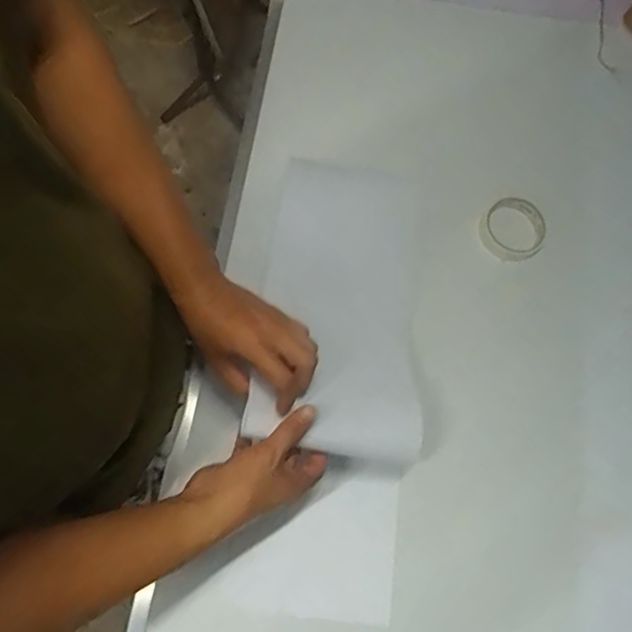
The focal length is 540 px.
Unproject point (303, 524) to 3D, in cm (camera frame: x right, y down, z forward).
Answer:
(-1.6, 26.6, 69.0)

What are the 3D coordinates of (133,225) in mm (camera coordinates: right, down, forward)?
(-157, -78, 464)

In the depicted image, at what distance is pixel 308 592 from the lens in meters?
0.657

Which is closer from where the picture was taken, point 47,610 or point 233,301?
point 47,610

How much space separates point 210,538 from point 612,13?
94.6 centimetres

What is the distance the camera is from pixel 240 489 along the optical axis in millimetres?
449

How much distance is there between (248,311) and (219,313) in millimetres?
26

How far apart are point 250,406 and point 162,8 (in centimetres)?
161.4

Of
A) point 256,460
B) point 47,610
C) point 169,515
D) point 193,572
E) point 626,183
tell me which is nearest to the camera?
point 47,610

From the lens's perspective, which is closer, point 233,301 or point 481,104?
point 233,301

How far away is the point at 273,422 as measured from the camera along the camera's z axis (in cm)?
51.0

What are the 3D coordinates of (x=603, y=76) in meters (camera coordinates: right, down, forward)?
(0.457, -0.381, 0.858)

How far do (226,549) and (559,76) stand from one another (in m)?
0.866

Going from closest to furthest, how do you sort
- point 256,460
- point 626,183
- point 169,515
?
point 169,515 → point 256,460 → point 626,183

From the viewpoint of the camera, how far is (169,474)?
640 mm

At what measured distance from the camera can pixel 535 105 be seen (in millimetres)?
883

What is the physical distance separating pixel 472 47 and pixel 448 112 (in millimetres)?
100

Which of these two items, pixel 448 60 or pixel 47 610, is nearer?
pixel 47 610

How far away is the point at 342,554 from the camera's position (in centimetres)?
66.6

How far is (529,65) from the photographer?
86.5cm

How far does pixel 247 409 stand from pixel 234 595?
0.958ft

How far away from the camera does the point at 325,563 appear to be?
2.189 feet

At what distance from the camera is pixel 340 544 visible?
67.1cm
